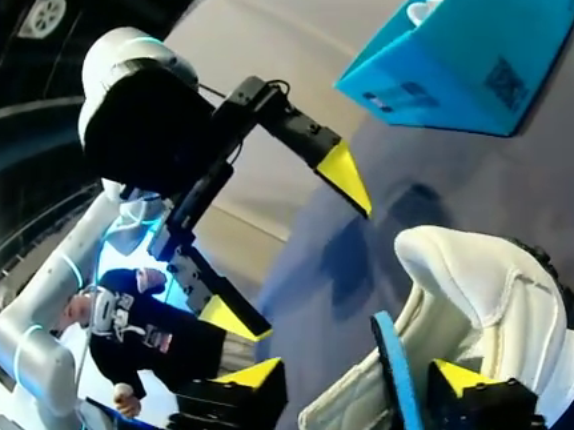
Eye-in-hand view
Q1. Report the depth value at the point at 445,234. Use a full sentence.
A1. Looking through the camera, the point at 445,234 is about 3.2 inches away.

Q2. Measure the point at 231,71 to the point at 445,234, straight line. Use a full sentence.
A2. distance from the point at 231,71 to the point at 445,234 is roughly 65.2 inches

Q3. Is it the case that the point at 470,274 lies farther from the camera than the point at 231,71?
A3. no

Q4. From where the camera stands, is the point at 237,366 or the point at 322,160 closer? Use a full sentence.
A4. Checking the point at 237,366 against the point at 322,160, the one with less depth is the point at 322,160.

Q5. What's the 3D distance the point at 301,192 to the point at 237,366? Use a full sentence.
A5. The point at 301,192 and the point at 237,366 sit about 45.4 inches from each other.

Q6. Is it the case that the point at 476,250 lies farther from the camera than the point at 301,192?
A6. no

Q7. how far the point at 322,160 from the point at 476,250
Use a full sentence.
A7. The point at 476,250 lies at a distance from the point at 322,160 of about 3.3 inches.

